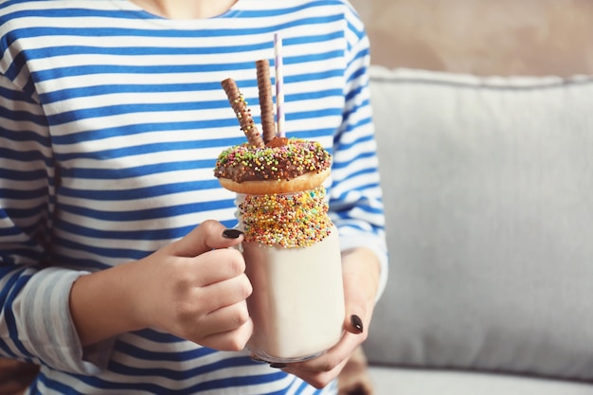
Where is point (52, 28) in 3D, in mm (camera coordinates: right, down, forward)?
(-277, -192, 714)

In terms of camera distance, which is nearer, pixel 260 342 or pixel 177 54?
pixel 260 342

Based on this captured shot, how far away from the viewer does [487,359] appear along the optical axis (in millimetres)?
1291

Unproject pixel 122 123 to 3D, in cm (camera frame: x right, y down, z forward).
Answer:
(-20, -8, 71)

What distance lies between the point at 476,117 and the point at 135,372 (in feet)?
2.73

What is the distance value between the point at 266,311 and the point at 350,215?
325 mm

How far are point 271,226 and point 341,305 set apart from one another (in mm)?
123

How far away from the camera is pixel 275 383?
30.3 inches

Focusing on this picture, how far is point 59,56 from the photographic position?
71cm

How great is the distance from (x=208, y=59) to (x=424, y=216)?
0.65 meters

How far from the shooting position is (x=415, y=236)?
1269 millimetres

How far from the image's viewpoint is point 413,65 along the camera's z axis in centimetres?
154

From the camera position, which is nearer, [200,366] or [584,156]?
[200,366]

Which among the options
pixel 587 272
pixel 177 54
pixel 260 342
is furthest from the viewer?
pixel 587 272

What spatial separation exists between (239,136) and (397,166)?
1.90 ft

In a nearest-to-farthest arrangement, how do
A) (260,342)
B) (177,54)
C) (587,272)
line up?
(260,342)
(177,54)
(587,272)

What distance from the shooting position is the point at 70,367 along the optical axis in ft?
2.37

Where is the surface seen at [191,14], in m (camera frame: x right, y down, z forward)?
(-0.13, -0.23, 0.78)

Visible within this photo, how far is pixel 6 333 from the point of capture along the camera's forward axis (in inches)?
28.7

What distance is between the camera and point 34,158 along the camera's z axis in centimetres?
74

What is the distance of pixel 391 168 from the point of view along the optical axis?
4.18ft

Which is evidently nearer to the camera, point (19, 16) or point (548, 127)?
point (19, 16)

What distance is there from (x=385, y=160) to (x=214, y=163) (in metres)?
0.61
